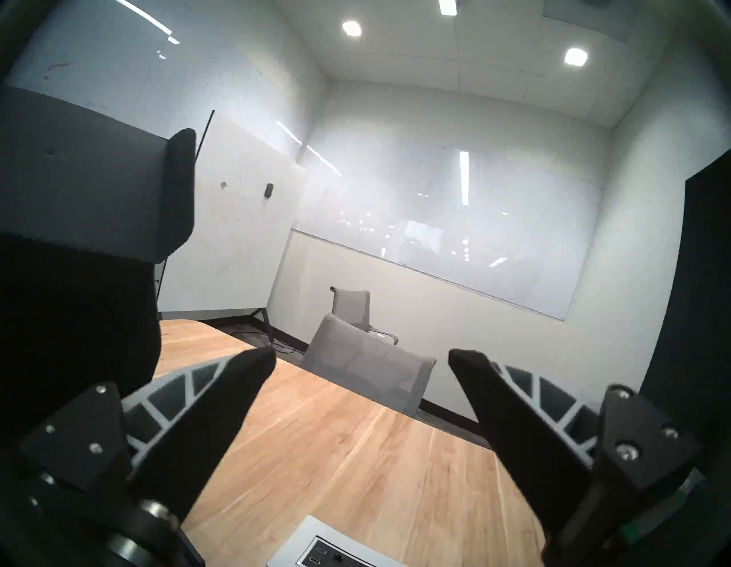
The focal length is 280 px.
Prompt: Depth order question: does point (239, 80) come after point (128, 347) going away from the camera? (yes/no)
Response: yes

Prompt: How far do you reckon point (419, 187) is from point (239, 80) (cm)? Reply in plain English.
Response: From point (419, 187) to point (239, 80) it is 182 cm.

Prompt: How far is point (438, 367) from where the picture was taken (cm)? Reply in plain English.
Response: Seen from the camera, point (438, 367) lies at a depth of 244 cm.

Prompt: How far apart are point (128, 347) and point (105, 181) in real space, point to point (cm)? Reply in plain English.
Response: The actual distance between point (128, 347) and point (105, 181) is close to 14 cm.

